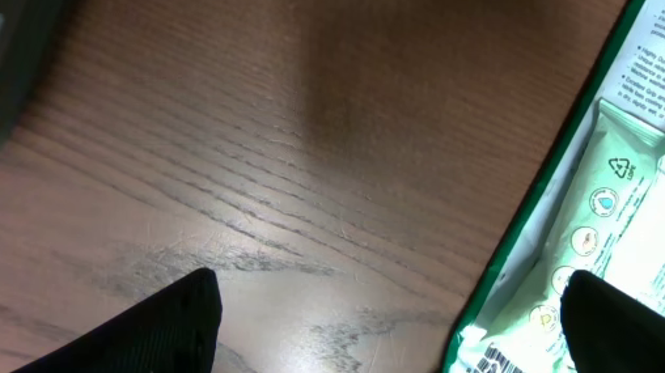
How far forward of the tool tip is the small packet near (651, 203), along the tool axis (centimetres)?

About 8.5 cm, forward only.

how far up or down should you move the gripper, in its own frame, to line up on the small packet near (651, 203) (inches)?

Go 1.3 in down.

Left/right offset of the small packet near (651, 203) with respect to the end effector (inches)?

My estimate is 4.6 in to the right.

